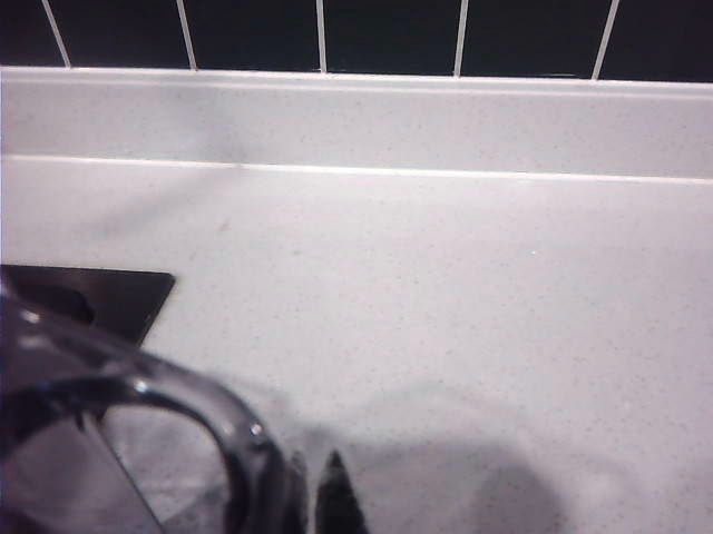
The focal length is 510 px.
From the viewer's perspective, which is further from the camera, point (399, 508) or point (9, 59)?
point (9, 59)

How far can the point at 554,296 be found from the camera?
0.234 metres

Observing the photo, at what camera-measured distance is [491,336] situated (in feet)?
0.706

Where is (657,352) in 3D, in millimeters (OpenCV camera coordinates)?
(121, 36, 208)

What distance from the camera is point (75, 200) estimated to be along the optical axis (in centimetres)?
29.7

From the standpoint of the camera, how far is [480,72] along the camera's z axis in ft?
0.954

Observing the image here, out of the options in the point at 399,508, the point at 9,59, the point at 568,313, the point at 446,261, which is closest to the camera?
the point at 399,508

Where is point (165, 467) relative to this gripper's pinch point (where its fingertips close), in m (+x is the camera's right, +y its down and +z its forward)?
(-0.054, 0.028, 0.068)

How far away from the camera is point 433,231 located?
27.5cm

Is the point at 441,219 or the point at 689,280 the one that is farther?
the point at 441,219

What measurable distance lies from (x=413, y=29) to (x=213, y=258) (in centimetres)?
16.5

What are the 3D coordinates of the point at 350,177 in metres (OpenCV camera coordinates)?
(-0.008, -0.055, 0.318)

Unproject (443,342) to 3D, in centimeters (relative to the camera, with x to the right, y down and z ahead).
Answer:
(3.4, 3.2, 21.3)

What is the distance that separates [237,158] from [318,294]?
0.435ft

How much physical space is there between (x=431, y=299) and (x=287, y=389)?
7.9 centimetres

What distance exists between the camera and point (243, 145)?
0.316 m

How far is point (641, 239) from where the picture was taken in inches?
10.51

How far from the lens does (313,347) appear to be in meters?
0.212

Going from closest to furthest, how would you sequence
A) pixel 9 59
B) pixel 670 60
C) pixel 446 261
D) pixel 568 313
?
pixel 568 313 < pixel 446 261 < pixel 670 60 < pixel 9 59

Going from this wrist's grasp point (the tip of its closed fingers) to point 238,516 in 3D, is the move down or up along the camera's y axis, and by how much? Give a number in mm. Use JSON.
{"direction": "down", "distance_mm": 34}

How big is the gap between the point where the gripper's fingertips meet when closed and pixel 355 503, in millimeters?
76

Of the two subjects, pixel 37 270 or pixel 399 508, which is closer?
pixel 399 508

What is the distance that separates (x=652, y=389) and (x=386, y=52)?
0.707 feet

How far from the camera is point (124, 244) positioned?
0.267 m

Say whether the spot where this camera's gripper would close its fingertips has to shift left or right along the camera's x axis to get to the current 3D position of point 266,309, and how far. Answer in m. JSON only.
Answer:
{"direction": "left", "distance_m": 0.035}

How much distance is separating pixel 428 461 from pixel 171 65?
26.4 centimetres

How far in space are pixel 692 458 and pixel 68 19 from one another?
14.47 inches
